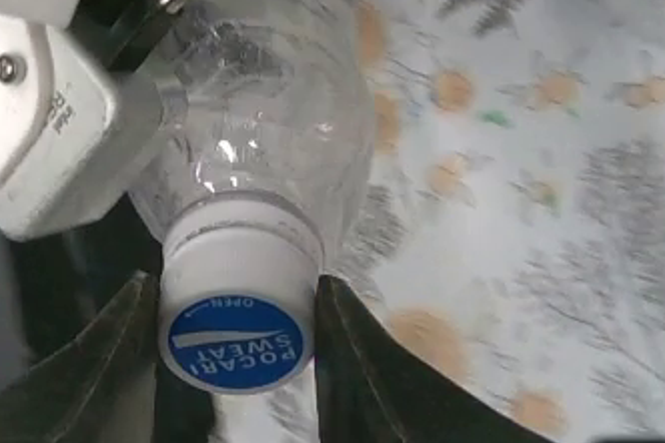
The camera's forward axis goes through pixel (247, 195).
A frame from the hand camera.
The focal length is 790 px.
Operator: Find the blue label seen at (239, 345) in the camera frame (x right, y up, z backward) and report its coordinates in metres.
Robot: -0.001, -0.026, -0.134
